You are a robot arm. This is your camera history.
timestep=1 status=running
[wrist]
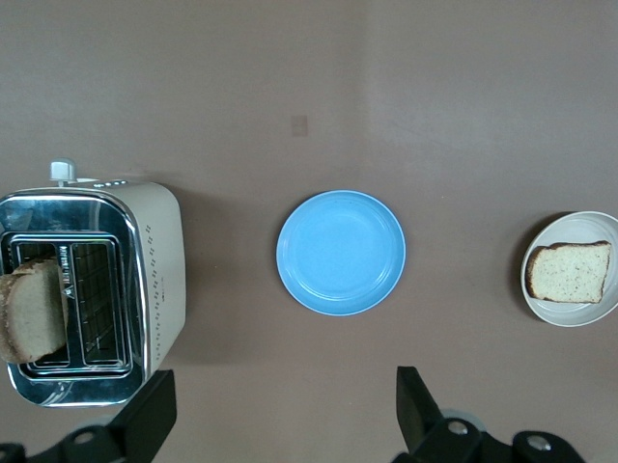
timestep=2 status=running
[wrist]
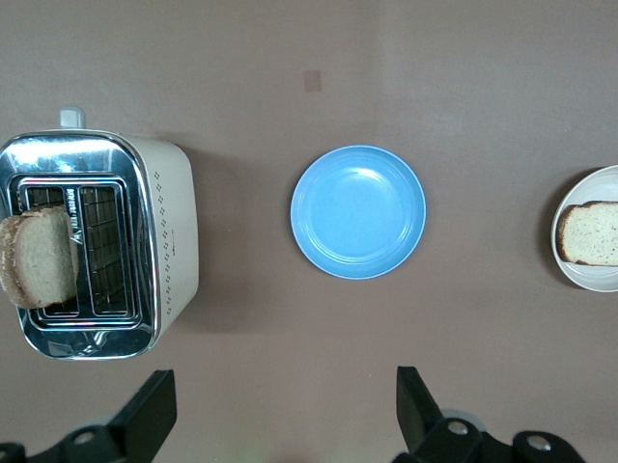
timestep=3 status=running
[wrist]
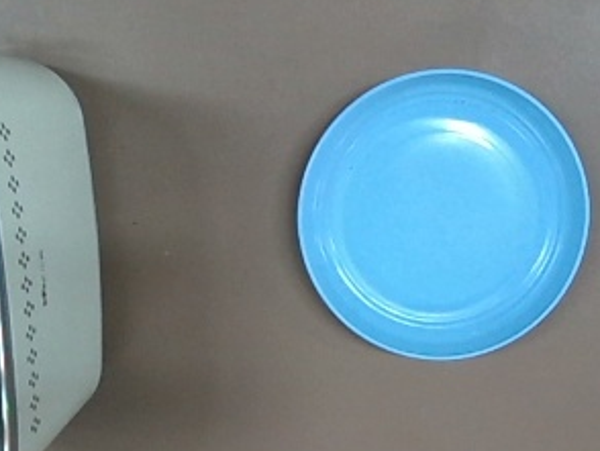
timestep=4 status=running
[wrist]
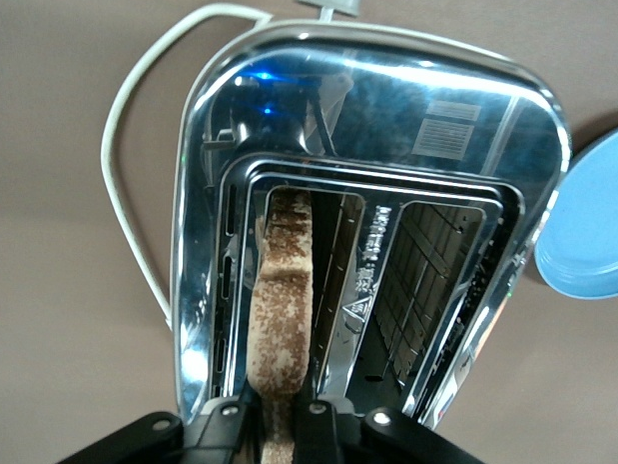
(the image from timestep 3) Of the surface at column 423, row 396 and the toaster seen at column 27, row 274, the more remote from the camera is the surface at column 423, row 396.
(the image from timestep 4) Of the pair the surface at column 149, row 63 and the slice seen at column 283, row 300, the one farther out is the surface at column 149, row 63.
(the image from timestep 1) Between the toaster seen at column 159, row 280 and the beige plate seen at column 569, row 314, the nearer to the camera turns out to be the toaster.
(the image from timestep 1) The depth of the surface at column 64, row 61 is 0.513m.
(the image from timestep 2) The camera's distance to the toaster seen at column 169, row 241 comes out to 0.434m.
